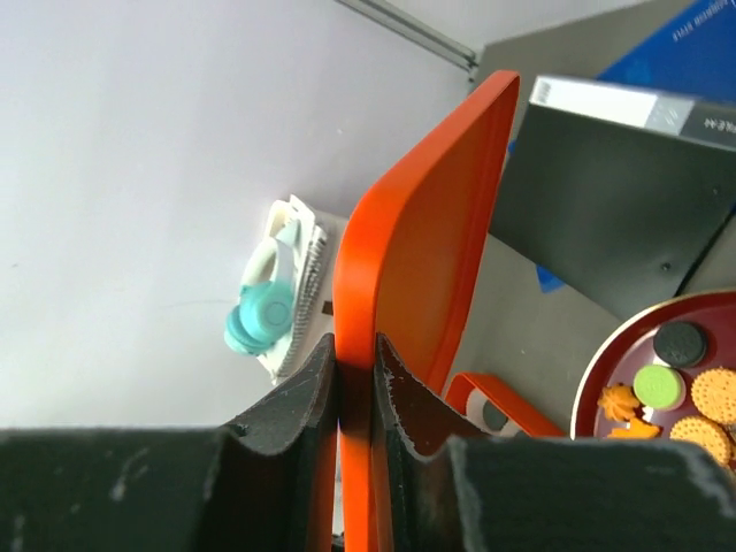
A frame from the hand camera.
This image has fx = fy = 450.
<question>Distance of the spot at pixel (591, 258) from the lens?
(A) 54.9 cm
(B) 26.8 cm
(C) 13.1 cm</question>
<answer>A</answer>
<question>What's the depth of the spot at pixel (228, 40) in this frame?
(A) 33.8 cm
(B) 71.8 cm</question>
<answer>B</answer>
<question>How far away from the viewer does the spot at pixel (245, 84) sit?
(A) 130.9 cm
(B) 74.9 cm</question>
<answer>B</answer>
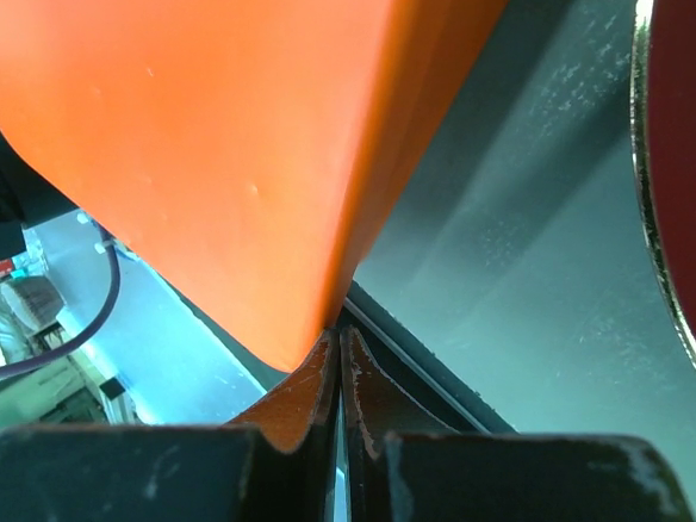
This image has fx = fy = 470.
<question>Distance of the spot at pixel (598, 155) from the lens?
(A) 5.9 cm
(B) 2.9 cm
(C) 12.1 cm</question>
<answer>C</answer>
<question>What's the depth of the spot at pixel (604, 43) in this frame?
(A) 10.9 cm
(B) 6.5 cm
(C) 18.3 cm
(D) 3.9 cm</question>
<answer>A</answer>
<question>How far away from the viewer does the spot at pixel (290, 63) sit?
(A) 9.1 cm
(B) 15.4 cm
(C) 5.4 cm
(D) 25.9 cm</question>
<answer>A</answer>
